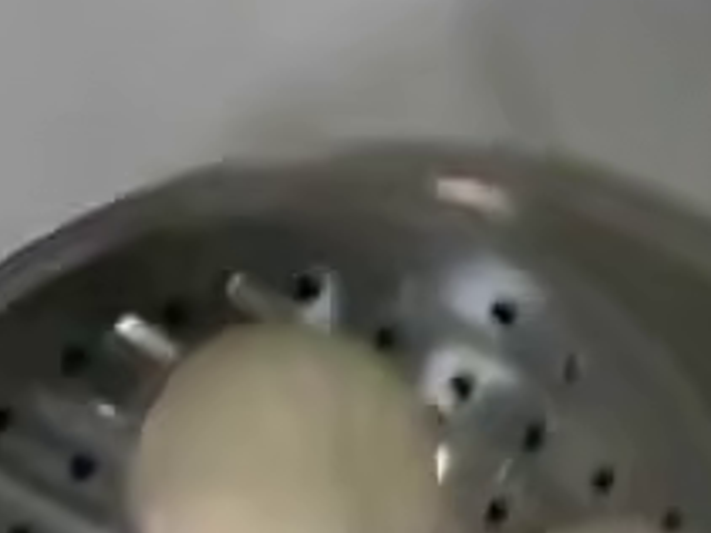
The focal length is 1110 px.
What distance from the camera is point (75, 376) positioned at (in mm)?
270

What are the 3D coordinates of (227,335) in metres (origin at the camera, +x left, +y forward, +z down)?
(0.032, 0.268, 0.017)

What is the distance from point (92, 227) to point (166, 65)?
0.766 feet

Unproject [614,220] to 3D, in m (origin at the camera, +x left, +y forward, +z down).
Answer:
(-0.049, 0.237, -0.008)

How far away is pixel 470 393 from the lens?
1.005ft

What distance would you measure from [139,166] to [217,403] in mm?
195

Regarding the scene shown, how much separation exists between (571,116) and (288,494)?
28.1cm

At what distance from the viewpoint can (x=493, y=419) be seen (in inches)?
12.13

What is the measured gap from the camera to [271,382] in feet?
0.822

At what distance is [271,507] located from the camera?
0.244m

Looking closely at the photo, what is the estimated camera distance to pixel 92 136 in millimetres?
420

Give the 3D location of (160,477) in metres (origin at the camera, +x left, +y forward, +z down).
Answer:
(0.046, 0.254, 0.049)

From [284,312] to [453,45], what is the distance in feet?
0.691

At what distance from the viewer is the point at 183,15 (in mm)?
433

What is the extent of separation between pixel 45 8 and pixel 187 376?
0.211 metres

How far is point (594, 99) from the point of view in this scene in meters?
0.487

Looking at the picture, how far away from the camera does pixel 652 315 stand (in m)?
0.305
